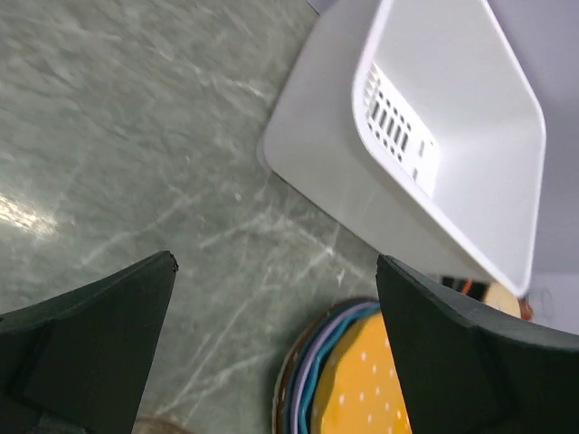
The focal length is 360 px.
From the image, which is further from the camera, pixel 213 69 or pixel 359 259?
pixel 359 259

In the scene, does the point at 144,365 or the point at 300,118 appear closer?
the point at 144,365

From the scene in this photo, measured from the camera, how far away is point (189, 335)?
330mm

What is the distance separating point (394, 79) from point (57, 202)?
449 mm

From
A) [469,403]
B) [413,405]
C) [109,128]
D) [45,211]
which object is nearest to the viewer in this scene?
[469,403]

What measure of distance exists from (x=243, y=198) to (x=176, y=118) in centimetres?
10.2

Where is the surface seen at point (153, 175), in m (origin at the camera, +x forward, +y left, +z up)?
(0.319, 0.122, 0.039)

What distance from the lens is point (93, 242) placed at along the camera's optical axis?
28.5 centimetres

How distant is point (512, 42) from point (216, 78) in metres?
0.367

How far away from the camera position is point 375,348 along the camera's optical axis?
0.365 meters

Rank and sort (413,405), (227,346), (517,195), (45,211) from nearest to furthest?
(413,405) < (45,211) < (227,346) < (517,195)

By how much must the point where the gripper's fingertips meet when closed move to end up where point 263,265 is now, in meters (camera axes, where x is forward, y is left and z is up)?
(0.237, 0.021, -0.032)

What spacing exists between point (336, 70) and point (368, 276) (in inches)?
11.76

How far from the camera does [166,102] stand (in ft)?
1.083

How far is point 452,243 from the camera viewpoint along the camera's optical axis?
34.4cm

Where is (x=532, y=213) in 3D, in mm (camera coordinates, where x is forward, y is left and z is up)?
(446, -311, 7)

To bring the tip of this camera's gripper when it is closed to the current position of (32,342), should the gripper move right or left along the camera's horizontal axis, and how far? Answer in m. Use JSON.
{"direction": "left", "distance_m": 0.044}

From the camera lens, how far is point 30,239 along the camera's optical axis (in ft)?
0.851

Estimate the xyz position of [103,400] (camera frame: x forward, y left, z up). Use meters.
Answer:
(0.094, 0.050, -0.049)

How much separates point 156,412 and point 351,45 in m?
0.350

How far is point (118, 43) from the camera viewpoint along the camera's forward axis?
307mm

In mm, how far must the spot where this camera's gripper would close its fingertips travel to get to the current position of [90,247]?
204

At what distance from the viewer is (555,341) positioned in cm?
6.3

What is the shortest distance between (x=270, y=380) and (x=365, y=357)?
0.107m

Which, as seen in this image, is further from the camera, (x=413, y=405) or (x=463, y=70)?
(x=463, y=70)

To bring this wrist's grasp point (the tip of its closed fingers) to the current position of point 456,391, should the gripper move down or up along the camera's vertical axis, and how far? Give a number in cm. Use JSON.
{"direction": "down", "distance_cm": 2.1}

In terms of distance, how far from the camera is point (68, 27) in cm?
28.3
